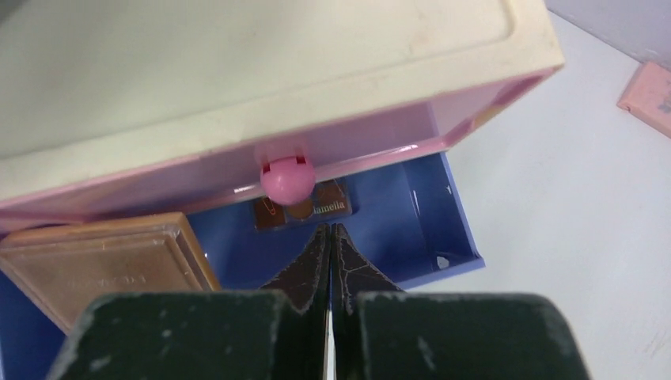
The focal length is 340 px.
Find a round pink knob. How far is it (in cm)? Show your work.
Location: (287, 174)
Edge pixels: (264, 188), (314, 173)
Apparent span = sqrt((314 - 264)**2 + (188 - 173)**2) = 52 px
Real span ~ 1.8 cm
Depth = focal length * real span / apparent span = 340 * 1.8 / 52 = 11.8 cm
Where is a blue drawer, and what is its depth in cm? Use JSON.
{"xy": [406, 226], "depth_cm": 23.0}
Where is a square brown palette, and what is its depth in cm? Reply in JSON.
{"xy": [68, 264], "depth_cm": 11.8}
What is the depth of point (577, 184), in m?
0.319
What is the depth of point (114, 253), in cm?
11.4
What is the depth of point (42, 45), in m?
0.086
